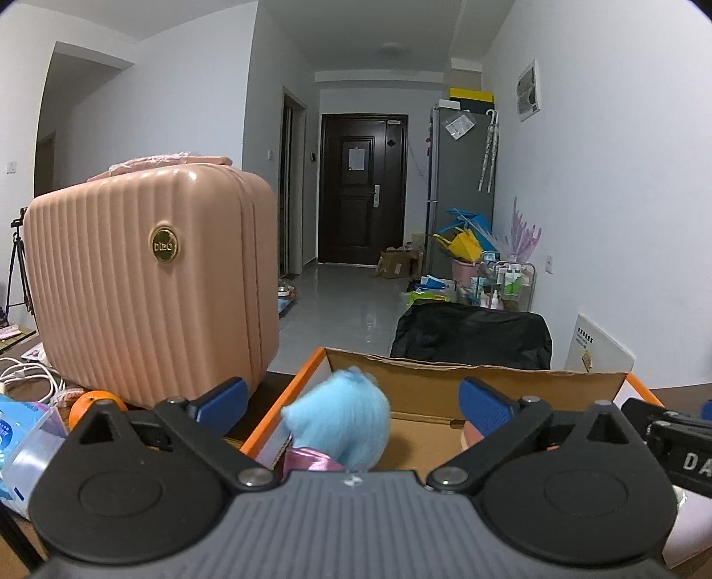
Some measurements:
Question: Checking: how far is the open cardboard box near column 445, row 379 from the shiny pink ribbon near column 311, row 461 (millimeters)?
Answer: About 180mm.

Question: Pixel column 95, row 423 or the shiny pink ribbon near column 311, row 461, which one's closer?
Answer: Pixel column 95, row 423.

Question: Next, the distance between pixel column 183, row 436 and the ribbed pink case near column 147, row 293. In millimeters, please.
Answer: About 205mm.

